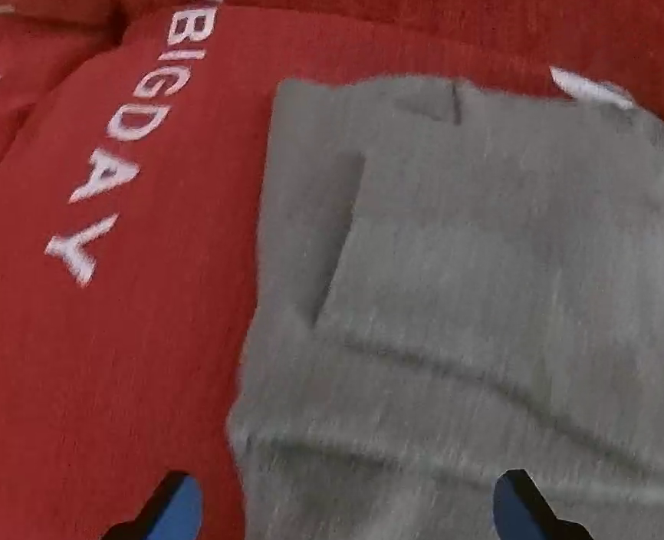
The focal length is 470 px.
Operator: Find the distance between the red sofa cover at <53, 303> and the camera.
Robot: 174 mm
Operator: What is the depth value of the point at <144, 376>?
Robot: 157 mm
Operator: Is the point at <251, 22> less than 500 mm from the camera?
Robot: yes
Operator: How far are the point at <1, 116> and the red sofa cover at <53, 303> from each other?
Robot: 183 mm
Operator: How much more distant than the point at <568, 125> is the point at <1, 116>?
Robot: 41 mm
